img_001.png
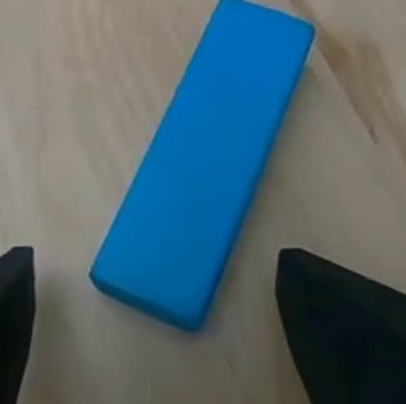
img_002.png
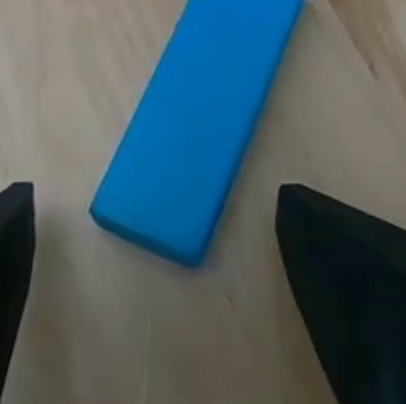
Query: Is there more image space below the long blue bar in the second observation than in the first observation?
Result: Yes
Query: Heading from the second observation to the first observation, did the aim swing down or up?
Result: Up
